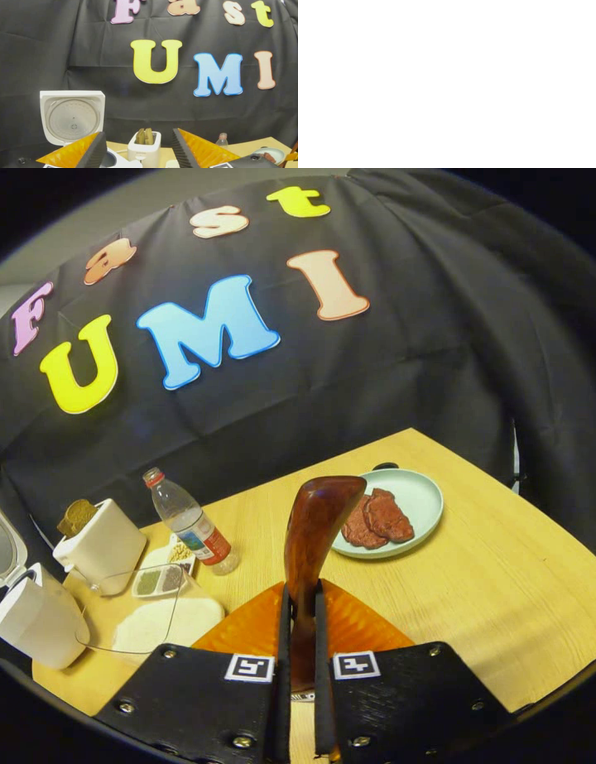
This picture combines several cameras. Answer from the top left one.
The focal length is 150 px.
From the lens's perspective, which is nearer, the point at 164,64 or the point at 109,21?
the point at 164,64

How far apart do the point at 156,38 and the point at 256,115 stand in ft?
3.132

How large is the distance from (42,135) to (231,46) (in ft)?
5.068

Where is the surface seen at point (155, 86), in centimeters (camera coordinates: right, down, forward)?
(4.2, 2.2, 99.3)

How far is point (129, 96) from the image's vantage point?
1.021m

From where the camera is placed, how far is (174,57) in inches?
38.24

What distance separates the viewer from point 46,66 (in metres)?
0.902

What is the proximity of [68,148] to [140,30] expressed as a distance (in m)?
1.071

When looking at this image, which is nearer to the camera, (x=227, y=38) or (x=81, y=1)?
(x=227, y=38)

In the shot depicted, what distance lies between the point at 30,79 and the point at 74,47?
1.723ft

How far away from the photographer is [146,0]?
1059 millimetres

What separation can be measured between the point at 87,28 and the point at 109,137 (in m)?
1.043

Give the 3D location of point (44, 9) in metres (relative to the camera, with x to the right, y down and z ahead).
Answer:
(-0.790, -0.624, 0.790)

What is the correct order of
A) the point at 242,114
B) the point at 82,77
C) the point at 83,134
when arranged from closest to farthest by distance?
the point at 83,134
the point at 242,114
the point at 82,77

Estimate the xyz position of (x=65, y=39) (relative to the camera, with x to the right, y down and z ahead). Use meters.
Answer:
(-0.708, -0.410, 1.073)

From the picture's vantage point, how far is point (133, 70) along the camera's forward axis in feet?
3.366

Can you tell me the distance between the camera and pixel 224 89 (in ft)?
2.952

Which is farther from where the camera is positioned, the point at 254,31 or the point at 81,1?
the point at 81,1

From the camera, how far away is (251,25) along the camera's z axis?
2.936ft

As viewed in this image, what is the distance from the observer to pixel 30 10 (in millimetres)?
668

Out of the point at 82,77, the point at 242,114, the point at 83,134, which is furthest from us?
the point at 82,77

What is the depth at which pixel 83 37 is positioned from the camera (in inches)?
44.65

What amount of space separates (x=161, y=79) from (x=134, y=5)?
2.389 ft
